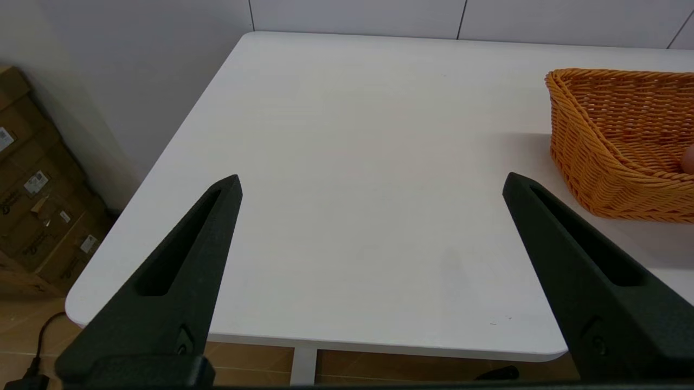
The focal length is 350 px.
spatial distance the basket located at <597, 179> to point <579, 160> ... 3.0cm.
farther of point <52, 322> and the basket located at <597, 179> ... Point <52, 322>.
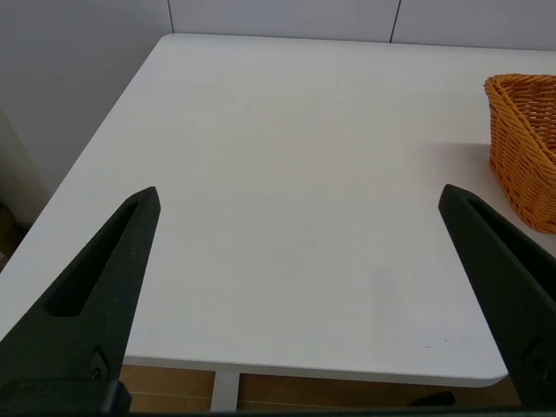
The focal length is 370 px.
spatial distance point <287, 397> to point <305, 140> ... 67.3cm.
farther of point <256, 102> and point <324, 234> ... Point <256, 102>.
